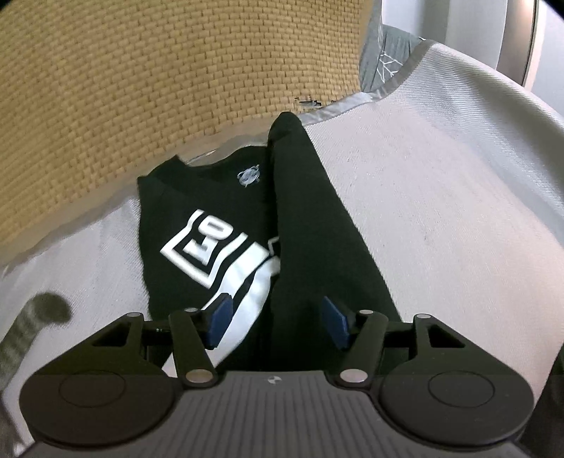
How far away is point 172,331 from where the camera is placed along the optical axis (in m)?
0.083

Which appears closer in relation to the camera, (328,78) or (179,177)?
(179,177)

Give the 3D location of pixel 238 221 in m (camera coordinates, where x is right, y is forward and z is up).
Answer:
(-0.047, 0.279, 0.019)

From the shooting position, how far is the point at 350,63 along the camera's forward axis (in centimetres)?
39.0

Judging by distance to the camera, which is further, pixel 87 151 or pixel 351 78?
pixel 351 78

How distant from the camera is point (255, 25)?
0.272 meters

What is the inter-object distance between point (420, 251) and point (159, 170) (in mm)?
328

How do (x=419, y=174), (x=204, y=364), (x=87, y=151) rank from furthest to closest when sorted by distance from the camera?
(x=419, y=174) > (x=87, y=151) > (x=204, y=364)

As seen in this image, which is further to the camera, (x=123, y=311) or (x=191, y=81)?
(x=191, y=81)

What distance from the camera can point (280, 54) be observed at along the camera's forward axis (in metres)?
0.321

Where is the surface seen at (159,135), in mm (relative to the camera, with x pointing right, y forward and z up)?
(-163, 305, 138)

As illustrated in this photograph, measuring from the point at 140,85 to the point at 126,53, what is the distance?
0.166 feet

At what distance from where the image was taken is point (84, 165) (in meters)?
0.267

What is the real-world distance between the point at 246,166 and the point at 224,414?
301mm

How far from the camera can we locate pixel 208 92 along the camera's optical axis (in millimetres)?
304

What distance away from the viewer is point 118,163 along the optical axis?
0.963ft

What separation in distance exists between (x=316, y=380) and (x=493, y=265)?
11.76 inches

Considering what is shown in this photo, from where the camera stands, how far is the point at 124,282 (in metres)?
0.245

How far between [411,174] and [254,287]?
0.264 metres

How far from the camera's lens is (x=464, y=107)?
378mm

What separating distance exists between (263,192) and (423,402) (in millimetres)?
276

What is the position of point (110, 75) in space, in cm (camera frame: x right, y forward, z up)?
(-21.0, 22.7, 20.1)

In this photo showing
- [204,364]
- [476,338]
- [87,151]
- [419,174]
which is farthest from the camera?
[419,174]
